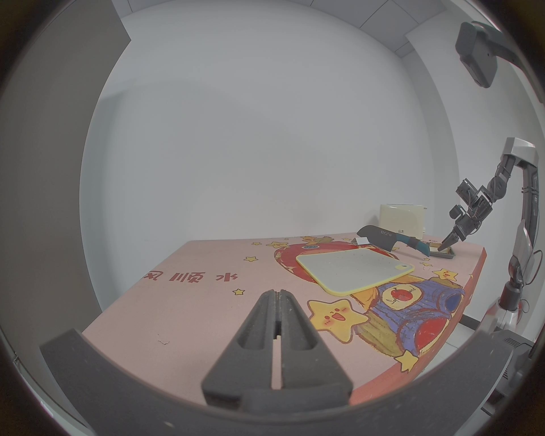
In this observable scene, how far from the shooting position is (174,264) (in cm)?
32.2

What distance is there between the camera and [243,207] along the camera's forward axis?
2.039 feet

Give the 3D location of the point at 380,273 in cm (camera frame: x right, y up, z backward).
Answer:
(23.1, -12.0, -27.1)

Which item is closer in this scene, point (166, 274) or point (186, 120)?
point (166, 274)

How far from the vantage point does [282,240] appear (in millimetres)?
615

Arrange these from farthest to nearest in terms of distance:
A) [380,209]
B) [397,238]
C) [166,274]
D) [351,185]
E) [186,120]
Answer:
[351,185]
[380,209]
[186,120]
[397,238]
[166,274]

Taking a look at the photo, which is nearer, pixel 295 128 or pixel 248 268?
pixel 248 268

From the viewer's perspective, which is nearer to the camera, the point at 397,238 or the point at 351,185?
the point at 397,238

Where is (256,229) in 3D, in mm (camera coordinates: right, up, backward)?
(-83, -45, -641)

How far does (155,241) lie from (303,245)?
0.631 m

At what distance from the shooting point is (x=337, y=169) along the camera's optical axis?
2.339 ft

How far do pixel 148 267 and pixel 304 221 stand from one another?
2.536 ft

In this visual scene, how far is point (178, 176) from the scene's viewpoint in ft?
1.786

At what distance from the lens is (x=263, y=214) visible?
2.113 feet

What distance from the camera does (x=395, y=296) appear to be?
18.8 cm

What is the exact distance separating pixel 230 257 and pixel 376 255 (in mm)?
429

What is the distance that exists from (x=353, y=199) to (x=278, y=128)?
0.542 meters

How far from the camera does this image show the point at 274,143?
2.066 feet

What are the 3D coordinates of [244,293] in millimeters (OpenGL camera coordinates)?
(-52, -126, -232)

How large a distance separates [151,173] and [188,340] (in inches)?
26.78

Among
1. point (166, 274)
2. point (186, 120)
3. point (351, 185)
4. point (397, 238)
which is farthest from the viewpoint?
point (351, 185)

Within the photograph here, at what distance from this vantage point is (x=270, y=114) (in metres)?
0.611

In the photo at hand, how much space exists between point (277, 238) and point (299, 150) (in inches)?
16.73
